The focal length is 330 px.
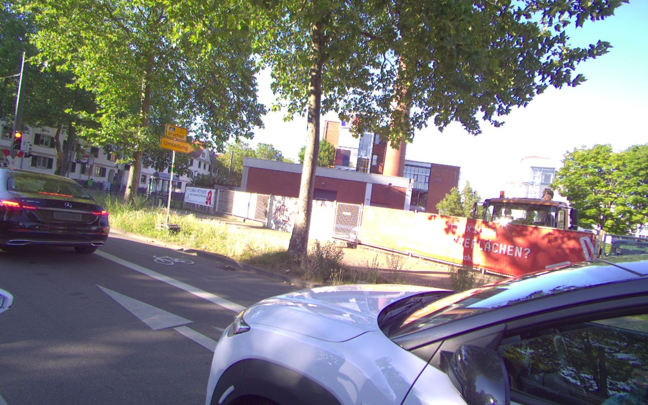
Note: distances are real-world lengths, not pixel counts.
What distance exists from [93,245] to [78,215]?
23.5 inches

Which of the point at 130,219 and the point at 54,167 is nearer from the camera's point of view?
the point at 130,219

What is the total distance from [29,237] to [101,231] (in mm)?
1008

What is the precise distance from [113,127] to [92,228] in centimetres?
1205

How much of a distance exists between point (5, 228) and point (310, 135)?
5780mm

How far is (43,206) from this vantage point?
5.33 metres

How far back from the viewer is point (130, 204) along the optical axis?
42.9ft

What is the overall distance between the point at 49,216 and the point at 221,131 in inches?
573

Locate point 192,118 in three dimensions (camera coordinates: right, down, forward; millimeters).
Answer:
(-7326, -4943, 18338)

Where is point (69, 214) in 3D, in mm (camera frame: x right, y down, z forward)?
(-4362, 47, 5672)

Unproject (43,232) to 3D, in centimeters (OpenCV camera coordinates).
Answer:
(-448, 33, 530)

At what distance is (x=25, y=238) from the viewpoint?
5194 millimetres

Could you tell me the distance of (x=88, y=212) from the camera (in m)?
5.86

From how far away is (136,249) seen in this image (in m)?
8.08

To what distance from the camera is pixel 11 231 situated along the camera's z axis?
5047 millimetres

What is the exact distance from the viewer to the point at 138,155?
15.8m

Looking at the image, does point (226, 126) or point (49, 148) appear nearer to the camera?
point (226, 126)

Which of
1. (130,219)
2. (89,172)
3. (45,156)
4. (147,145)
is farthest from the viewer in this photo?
(89,172)

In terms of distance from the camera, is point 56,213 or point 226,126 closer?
point 56,213

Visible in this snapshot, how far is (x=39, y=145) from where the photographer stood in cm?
4709

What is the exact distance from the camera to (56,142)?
40.4 metres

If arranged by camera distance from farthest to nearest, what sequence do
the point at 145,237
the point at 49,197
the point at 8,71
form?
1. the point at 8,71
2. the point at 145,237
3. the point at 49,197

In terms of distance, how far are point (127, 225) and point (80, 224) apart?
6020 mm
